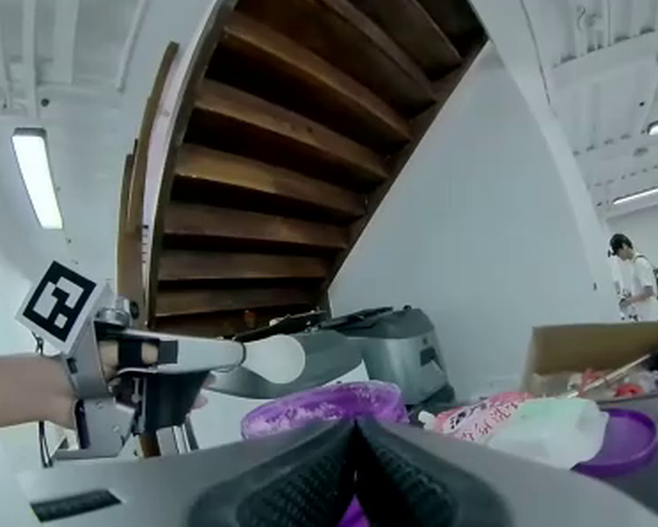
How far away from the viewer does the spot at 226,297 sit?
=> about 171.4 centimeters
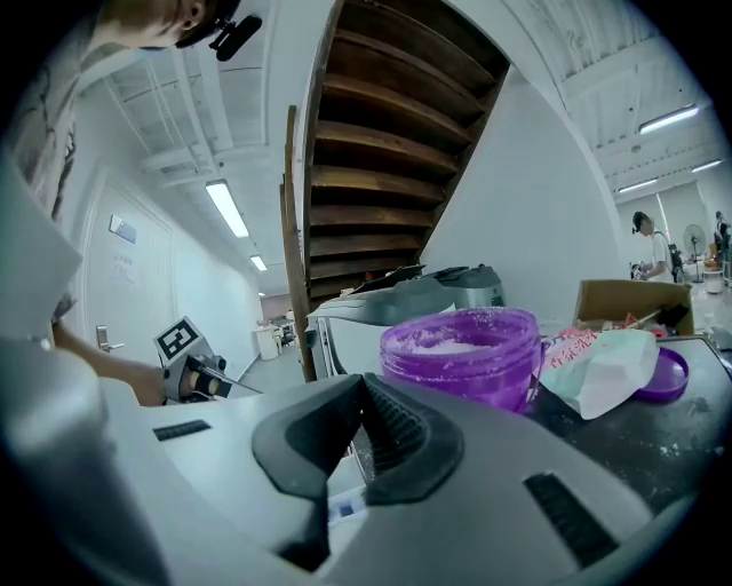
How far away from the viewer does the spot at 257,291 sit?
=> about 380.3 centimeters
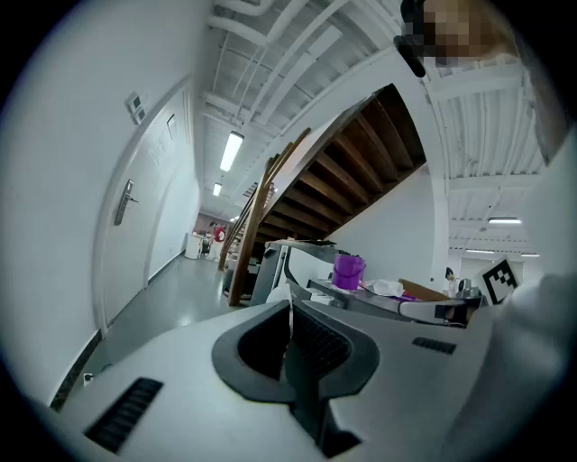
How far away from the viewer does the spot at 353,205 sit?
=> about 204.5 centimeters
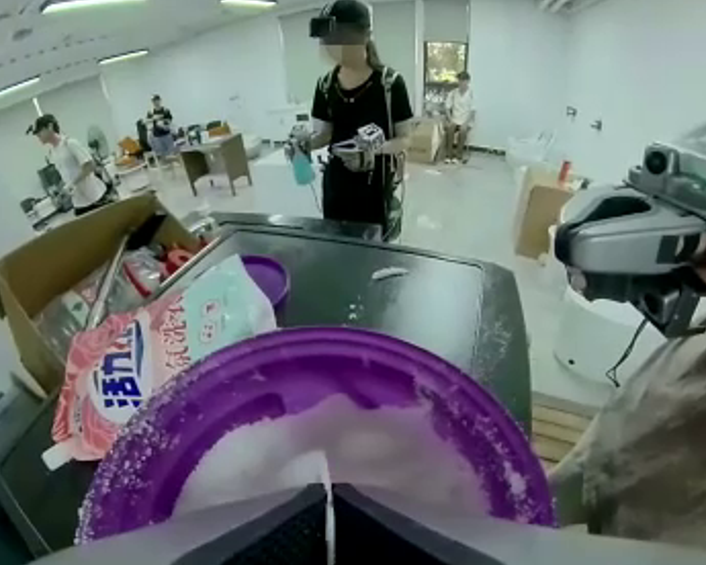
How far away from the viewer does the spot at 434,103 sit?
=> about 448.7 centimeters
